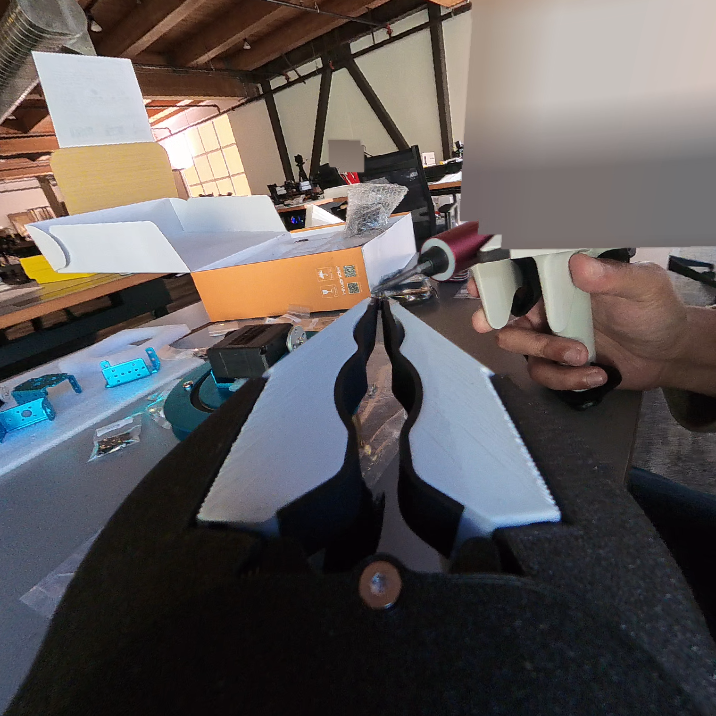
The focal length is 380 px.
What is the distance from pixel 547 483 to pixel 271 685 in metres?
0.05

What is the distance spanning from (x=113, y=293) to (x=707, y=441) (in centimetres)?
191.9

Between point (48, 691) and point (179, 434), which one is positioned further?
point (179, 434)

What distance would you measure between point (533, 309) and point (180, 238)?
2.765 feet

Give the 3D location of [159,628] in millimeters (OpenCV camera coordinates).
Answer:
(-24, 33, 51)

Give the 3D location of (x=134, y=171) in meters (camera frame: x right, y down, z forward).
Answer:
(-0.706, -0.600, 1.248)

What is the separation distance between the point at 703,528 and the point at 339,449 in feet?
1.39

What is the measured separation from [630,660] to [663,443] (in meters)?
1.44

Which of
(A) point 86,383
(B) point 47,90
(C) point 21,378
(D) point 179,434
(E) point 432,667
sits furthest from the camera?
(B) point 47,90

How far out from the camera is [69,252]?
66.9cm

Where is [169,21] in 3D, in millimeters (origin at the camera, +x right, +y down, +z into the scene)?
(-2359, -4282, 4803)

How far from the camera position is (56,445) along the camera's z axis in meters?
0.38

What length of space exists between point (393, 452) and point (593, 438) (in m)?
0.13

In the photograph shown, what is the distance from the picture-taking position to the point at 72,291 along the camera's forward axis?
117.3 centimetres

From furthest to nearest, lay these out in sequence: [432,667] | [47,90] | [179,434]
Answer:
[47,90]
[179,434]
[432,667]

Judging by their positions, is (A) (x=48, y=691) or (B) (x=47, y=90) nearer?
(A) (x=48, y=691)

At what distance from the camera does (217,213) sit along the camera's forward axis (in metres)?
0.91

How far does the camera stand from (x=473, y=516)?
0.07m

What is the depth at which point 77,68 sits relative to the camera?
3.427ft

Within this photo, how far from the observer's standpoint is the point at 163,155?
4.276 feet

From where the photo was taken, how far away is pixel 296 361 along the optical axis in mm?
102

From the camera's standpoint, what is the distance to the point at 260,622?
0.05 meters

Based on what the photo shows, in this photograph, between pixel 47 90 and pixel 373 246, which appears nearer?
pixel 373 246
